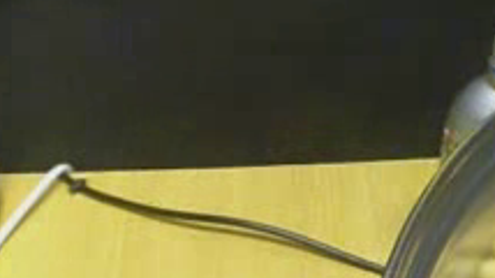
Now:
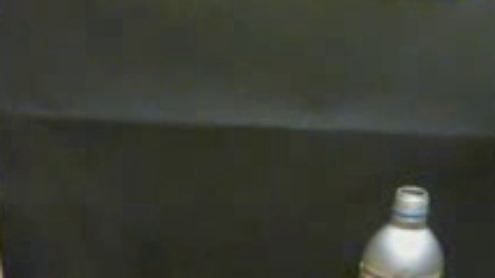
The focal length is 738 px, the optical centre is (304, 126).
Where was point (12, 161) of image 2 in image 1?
out of view
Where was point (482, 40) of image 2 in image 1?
out of view
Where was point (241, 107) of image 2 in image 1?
out of view
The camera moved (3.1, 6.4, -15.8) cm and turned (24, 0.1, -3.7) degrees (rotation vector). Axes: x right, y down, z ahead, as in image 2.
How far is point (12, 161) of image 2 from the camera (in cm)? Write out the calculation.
In image 1: out of view, so can't triangulate
Estimated depth: about 70.0 cm
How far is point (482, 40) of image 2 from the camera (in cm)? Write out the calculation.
In image 1: out of view, so can't triangulate
Estimated depth: about 75.5 cm
